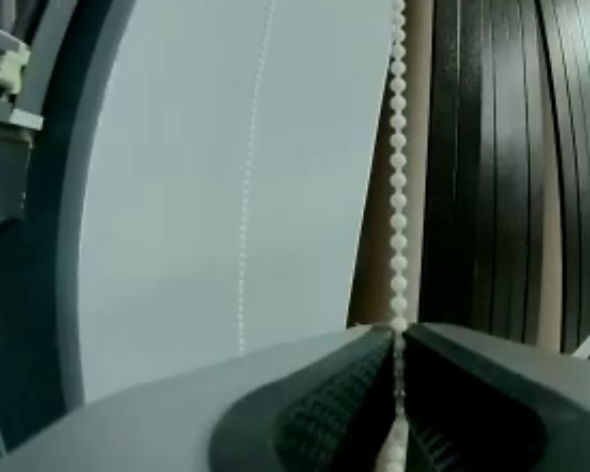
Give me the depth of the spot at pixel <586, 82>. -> 36.7 cm
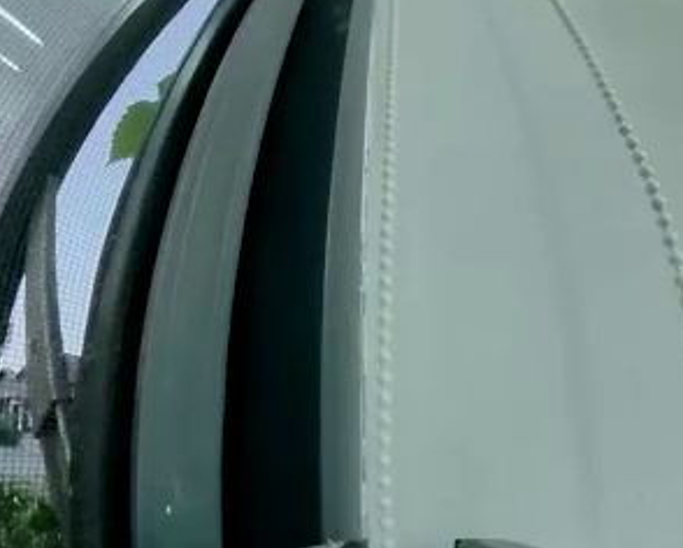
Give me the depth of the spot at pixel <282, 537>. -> 9.6 cm
